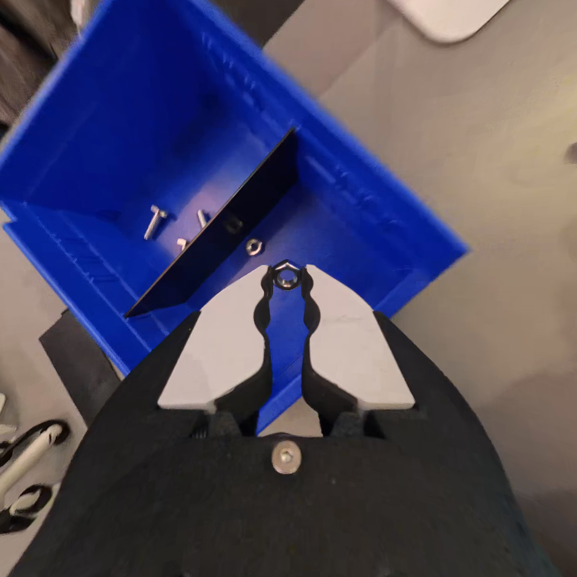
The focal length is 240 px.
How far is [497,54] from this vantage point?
21.2 cm

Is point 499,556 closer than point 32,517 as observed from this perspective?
Yes

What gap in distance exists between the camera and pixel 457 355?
0.228 meters

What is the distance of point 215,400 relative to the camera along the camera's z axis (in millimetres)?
63

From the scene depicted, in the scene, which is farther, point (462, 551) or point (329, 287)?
point (329, 287)

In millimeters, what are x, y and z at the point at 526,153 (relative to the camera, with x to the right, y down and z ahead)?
(208, -118, 212)

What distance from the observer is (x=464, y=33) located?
21.2 cm

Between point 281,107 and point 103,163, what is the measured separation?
0.603 ft

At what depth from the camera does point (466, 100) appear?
0.218 m

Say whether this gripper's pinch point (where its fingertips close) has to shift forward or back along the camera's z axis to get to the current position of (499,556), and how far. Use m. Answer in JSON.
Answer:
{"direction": "back", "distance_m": 0.105}

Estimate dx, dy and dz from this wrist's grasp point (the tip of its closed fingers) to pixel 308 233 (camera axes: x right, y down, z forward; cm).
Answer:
(2.1, -4.5, 10.2)

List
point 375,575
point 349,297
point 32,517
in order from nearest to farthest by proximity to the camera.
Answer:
point 375,575 → point 349,297 → point 32,517

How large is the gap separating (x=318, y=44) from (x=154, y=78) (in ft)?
0.520

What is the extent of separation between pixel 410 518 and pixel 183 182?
30.6 centimetres

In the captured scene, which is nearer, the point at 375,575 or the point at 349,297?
the point at 375,575

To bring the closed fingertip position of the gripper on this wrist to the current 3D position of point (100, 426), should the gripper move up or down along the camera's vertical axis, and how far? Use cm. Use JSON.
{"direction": "down", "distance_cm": 4.3}

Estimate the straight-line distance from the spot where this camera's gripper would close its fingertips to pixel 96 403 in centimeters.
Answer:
32.0

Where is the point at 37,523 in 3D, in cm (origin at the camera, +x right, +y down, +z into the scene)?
(-43.5, 40.7, 42.0)

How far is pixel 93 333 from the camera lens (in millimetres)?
175

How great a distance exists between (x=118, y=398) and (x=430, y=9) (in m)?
0.361

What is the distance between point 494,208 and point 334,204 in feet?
0.469

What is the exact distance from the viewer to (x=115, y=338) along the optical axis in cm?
18.3

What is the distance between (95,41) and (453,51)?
11.40 inches

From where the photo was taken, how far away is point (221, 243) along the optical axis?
0.223 m

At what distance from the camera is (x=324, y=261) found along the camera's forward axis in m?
0.243

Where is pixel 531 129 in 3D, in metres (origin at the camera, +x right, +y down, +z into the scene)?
(0.211, -0.138, 0.211)

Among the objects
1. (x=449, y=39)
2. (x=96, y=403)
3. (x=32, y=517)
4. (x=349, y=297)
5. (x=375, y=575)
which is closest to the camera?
(x=375, y=575)
